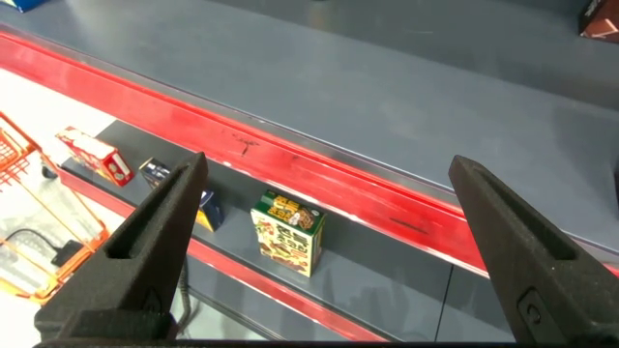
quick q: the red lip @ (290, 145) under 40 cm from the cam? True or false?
True.
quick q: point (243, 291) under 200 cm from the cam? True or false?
True.
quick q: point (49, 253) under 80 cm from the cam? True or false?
False.
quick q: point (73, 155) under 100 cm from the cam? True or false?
True.
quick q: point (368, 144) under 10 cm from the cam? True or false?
False.
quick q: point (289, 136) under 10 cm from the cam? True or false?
False.
